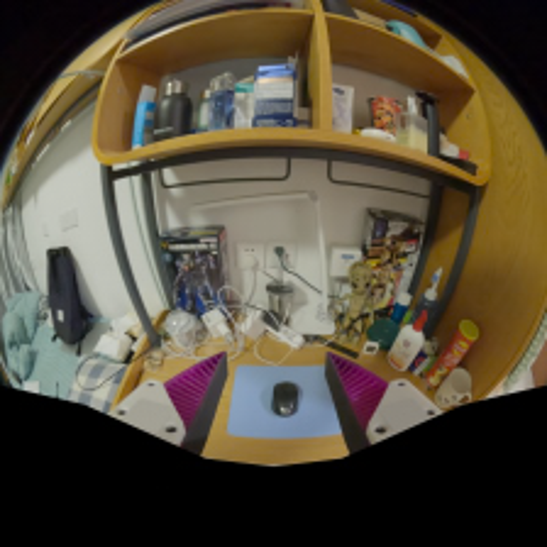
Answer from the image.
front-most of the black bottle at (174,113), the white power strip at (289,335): the black bottle
